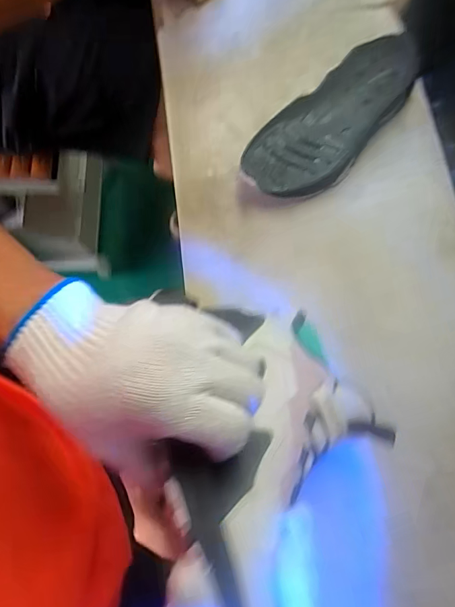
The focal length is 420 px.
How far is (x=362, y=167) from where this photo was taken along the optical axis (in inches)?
17.96

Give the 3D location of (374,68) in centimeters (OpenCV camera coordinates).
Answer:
(16.4, -26.2, 47.1)

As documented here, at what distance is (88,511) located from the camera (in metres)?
0.39

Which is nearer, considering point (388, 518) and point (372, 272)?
point (388, 518)

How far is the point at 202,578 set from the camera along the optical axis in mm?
216

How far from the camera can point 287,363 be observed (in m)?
0.33

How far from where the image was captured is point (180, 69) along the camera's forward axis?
51.8 centimetres

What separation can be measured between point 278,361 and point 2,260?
0.21 metres

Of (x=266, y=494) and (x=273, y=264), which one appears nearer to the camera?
(x=266, y=494)

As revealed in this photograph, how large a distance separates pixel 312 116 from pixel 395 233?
0.16m

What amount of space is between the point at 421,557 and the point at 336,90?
46.1 centimetres

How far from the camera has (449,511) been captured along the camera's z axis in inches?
14.23

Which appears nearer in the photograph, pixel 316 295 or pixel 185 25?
pixel 316 295

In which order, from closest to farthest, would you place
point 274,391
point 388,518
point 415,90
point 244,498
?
point 244,498
point 274,391
point 388,518
point 415,90

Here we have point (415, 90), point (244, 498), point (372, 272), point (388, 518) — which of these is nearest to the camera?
point (244, 498)

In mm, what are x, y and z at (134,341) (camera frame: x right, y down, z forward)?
(-54, 22, 244)

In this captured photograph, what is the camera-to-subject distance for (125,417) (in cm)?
23.1

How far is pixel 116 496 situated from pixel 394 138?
497 mm

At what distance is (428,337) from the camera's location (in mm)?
407

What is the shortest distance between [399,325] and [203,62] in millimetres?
391

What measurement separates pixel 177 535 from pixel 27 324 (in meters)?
0.15

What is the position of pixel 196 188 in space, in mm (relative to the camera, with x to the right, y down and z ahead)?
(-34, -123, 454)

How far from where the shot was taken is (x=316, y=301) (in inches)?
16.03
